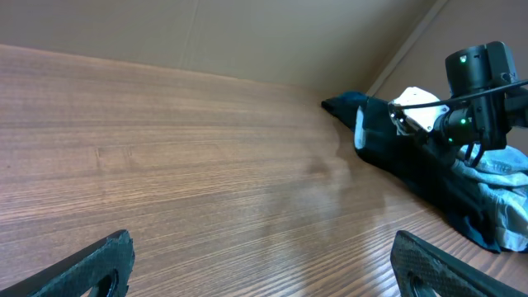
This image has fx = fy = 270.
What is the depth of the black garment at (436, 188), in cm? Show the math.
Actual size ~ 50.0 cm
Edges: (338, 96), (499, 247)
Size in pixels = sqrt((499 - 338)**2 + (247 - 96)**2) = 221 px
Distance = focal length * actual size / size in pixels = 270 * 50.0 / 221 = 61.1 cm
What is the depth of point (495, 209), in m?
0.51
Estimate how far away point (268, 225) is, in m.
0.34
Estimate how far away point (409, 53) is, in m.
0.95
